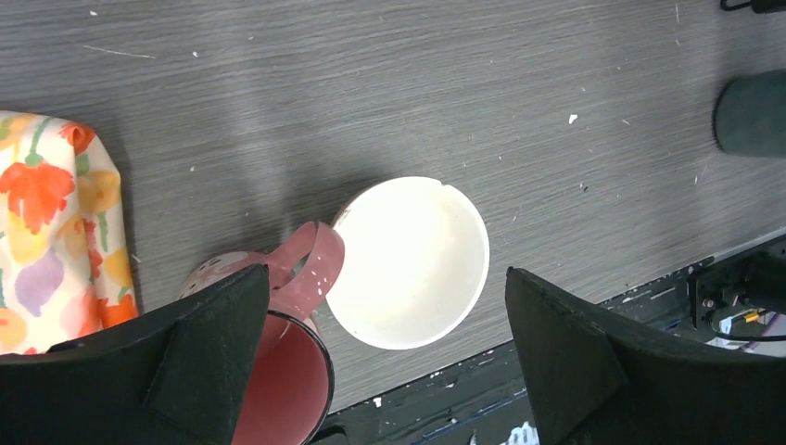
The location of the white bowl at pixel <411, 227>: how do I move the pink cup at pixel <287, 399> there, using the camera's left/right, up/down and forward/back?
Right by 7.2 cm / up by 9.4 cm / forward by 8.6 cm
Is the floral cloth at pixel <67, 289> to the left or right of the pink cup at pixel <287, 399> in the image?
Left
In the image, going from the pink cup at pixel <287, 399> to the floral cloth at pixel <67, 289>, is the direction up or down?
Up
